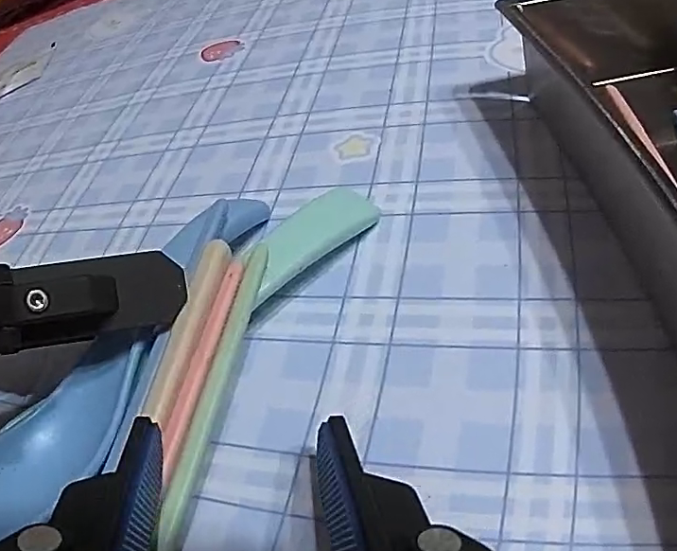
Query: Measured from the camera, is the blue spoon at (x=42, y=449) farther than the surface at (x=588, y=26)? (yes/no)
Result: No.
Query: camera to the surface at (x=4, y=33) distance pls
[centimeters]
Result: Around 55.7 cm.
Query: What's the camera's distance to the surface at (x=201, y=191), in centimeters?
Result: Roughly 22.8 cm from the viewpoint.
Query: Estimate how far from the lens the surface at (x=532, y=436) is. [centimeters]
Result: Estimated at 13.1 cm.
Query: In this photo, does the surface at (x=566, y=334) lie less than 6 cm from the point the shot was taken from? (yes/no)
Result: No.
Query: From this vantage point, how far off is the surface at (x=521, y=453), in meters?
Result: About 0.129 m.
